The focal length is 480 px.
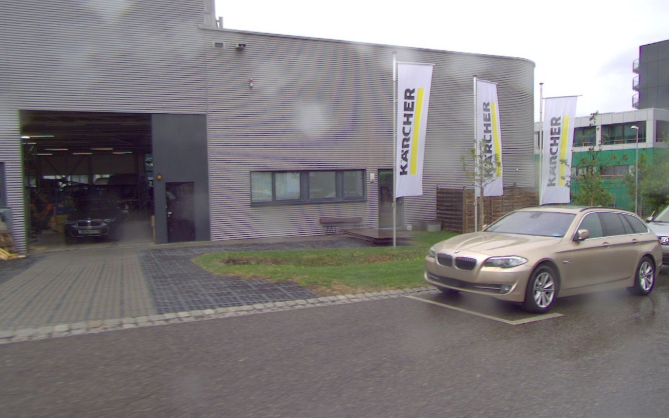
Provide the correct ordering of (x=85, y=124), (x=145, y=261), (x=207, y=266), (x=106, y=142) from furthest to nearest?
(x=106, y=142) > (x=85, y=124) > (x=145, y=261) > (x=207, y=266)

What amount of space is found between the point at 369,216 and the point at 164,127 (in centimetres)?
890

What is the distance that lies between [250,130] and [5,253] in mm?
8769

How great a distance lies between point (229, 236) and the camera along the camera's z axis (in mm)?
17675

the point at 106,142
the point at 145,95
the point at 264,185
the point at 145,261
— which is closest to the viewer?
the point at 145,261

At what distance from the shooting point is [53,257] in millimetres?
12119

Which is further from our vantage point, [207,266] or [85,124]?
[85,124]

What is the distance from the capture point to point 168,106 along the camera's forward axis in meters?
16.8

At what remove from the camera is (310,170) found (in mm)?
19433

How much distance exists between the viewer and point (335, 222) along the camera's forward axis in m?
19.8

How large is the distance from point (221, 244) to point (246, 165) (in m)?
4.50

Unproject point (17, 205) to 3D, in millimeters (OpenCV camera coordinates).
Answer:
(-10202, -121, 15183)

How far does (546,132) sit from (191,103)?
13536 millimetres

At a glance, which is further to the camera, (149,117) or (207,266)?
(149,117)

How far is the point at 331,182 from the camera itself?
64.9 feet

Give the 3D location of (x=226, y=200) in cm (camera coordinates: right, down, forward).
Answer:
(-407, -30, 1793)

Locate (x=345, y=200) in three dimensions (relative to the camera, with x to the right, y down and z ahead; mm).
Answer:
(451, -324, 19954)

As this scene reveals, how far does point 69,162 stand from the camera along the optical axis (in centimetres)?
3934

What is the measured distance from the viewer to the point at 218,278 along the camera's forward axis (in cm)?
853

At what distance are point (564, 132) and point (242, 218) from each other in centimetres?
1284

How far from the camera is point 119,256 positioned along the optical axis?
39.2ft

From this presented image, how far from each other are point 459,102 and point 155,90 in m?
13.2

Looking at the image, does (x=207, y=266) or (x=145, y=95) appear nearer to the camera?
(x=207, y=266)
